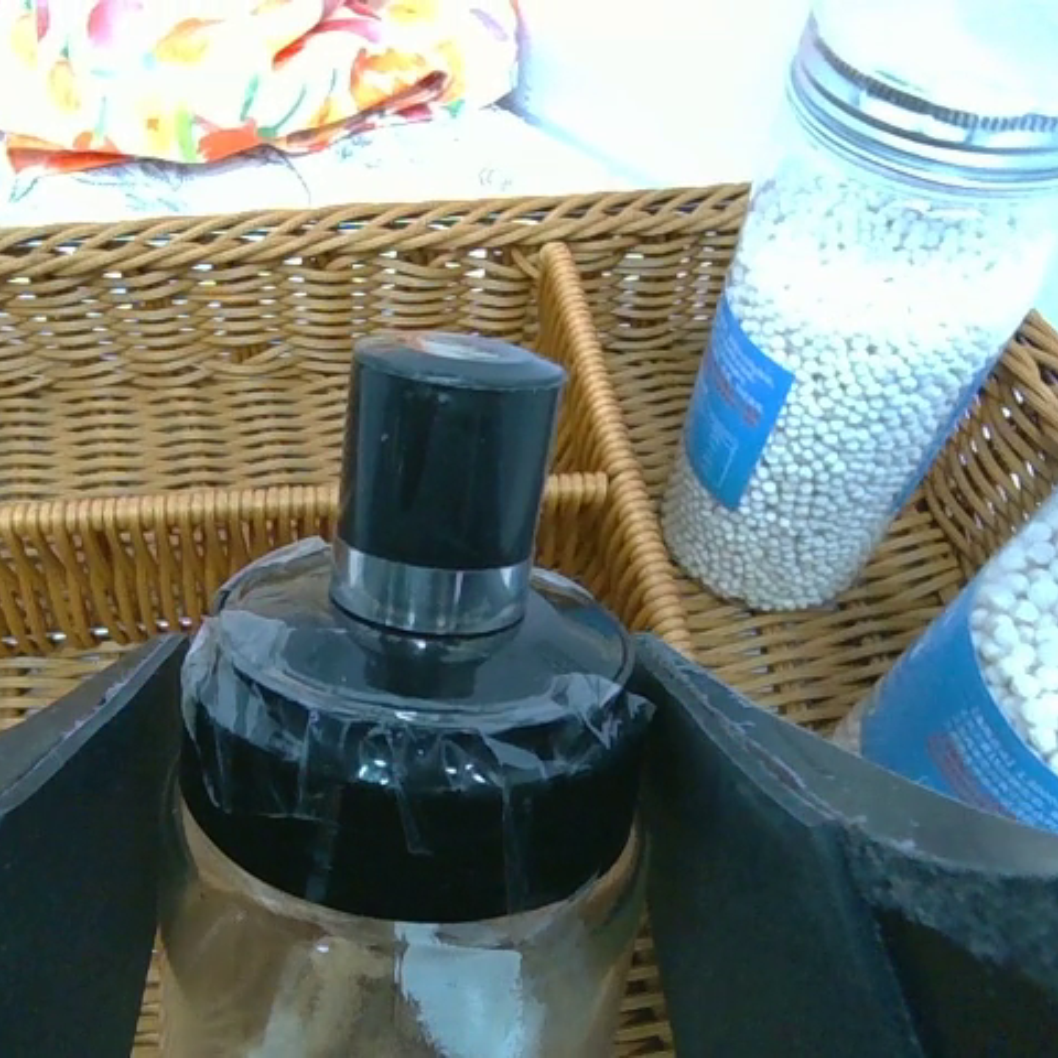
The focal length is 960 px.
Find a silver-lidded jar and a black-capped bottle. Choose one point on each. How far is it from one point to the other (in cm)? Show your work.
Silver-lidded jar: at (876, 311), depth ≈ 18.4 cm
Black-capped bottle: at (446, 439), depth ≈ 9.3 cm
Gap across the image ≈ 9.4 cm
Depth gap = 18.4 - 9.3 = 9.1 cm
Distance = sqrt(gap across the image^2 + depth gap^2) = sqrt(9.4^2 + 9.1^2) = 13.1 cm
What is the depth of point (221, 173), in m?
0.388
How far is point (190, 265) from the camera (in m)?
0.276
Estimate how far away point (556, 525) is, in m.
0.236
